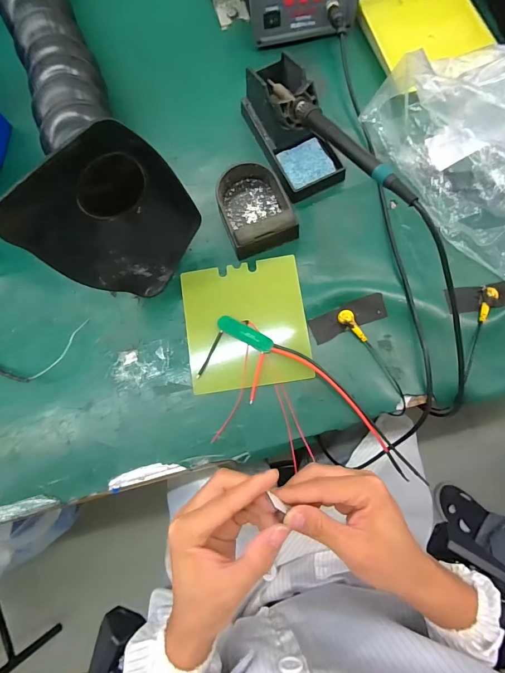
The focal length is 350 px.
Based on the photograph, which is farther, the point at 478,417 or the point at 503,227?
the point at 478,417

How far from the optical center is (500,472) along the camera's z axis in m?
1.122

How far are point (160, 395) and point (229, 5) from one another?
21.36 inches

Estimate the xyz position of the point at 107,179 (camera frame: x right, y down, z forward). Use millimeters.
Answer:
(-161, -174, 390)

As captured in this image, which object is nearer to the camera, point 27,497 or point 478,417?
point 27,497

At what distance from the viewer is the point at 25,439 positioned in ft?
1.272

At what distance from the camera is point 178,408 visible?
38.3cm

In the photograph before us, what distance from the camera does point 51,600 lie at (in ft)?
4.071

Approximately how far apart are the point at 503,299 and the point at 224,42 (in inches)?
19.32

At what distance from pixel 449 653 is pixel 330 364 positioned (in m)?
0.248

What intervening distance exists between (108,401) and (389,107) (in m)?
0.442

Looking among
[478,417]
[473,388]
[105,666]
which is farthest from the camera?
[478,417]

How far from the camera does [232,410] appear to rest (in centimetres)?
37.6

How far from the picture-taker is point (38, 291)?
428 mm

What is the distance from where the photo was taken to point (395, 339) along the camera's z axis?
15.11 inches

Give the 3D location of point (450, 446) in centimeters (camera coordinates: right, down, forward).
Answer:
(65.3, 36.4, 116.3)

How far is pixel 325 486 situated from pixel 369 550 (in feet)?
0.171

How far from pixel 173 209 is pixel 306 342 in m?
0.198

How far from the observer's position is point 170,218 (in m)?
0.369

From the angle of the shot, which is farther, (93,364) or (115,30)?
(115,30)

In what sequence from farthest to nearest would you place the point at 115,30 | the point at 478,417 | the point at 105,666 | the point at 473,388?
the point at 478,417
the point at 115,30
the point at 473,388
the point at 105,666

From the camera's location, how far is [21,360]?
397mm

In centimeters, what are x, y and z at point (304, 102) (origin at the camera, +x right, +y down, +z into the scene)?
(5.3, -24.3, 36.5)
